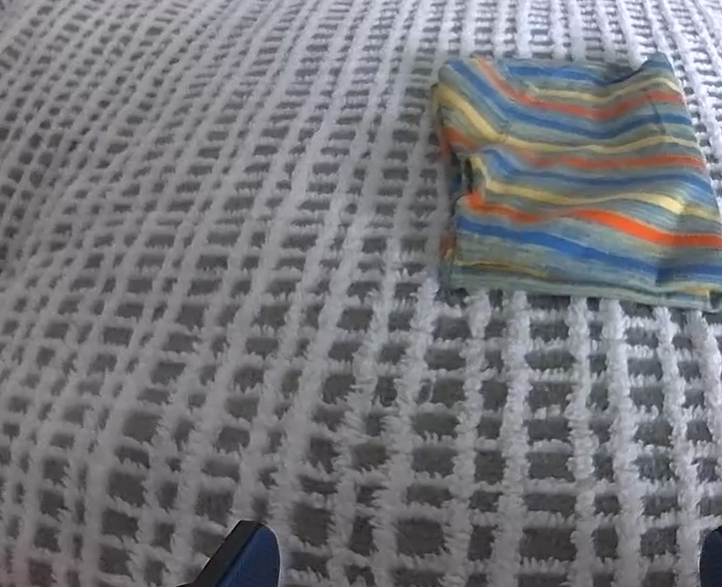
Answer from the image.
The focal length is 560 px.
I'd like the distance from the camera to pixel (301, 8).
1. 625 millimetres
2. 389 millimetres
1
I'd like the distance from the camera to pixel (706, 39).
1. 497 millimetres
2. 331 millimetres
1
I'd like the distance from the camera to pixel (122, 221).
1. 214 millimetres
2. 439 millimetres
2
I'd like the distance from the camera to pixel (309, 58).
1. 550 millimetres
2. 264 millimetres
3. 1148 millimetres
4. 126 millimetres
1
I'd like the distance from the camera to pixel (285, 412).
1. 170 millimetres
2. 307 millimetres
2
I'd like the distance from the camera to pixel (262, 24).
1. 614 millimetres
2. 943 millimetres
1
